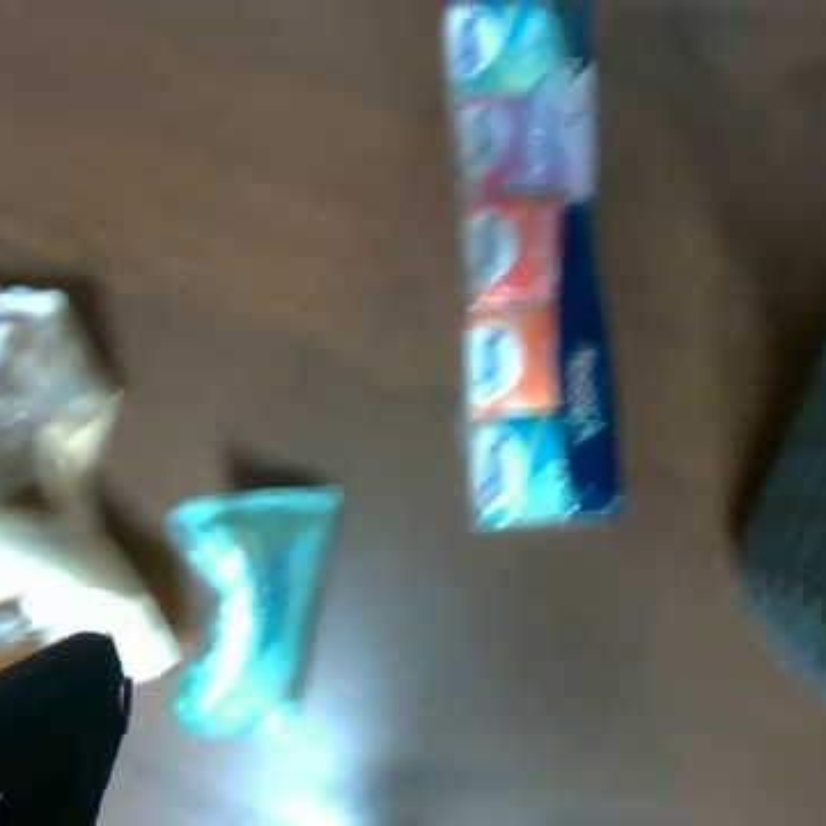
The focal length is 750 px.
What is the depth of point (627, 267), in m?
0.432
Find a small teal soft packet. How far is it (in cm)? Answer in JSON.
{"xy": [251, 538], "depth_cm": 36.0}
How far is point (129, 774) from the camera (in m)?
0.394
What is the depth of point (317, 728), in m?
0.402
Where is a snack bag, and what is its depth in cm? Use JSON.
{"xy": [1, 572], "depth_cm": 34.4}
